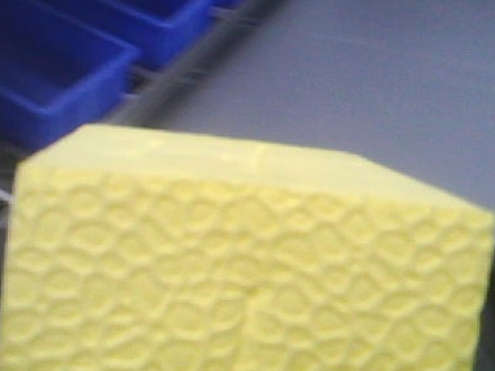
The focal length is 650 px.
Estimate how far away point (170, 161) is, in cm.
8.9
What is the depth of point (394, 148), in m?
1.928
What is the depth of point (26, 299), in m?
0.082
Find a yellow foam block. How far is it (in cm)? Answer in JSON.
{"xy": [235, 298], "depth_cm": 8.3}
